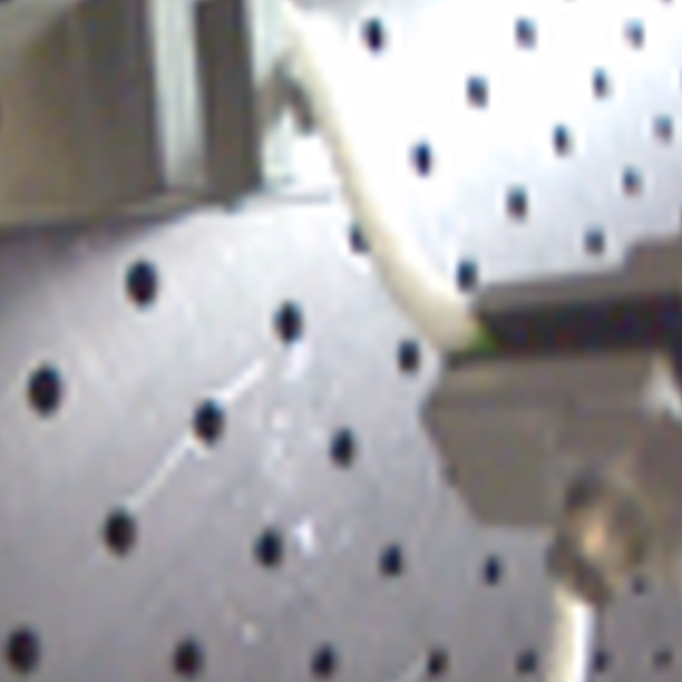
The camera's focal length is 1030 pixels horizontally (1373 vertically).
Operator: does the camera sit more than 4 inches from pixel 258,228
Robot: yes
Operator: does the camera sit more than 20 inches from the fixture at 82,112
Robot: no
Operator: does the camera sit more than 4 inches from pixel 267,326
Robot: yes
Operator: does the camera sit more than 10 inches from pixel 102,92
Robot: no
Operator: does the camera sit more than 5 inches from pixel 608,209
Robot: yes
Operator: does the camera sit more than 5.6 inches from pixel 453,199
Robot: yes
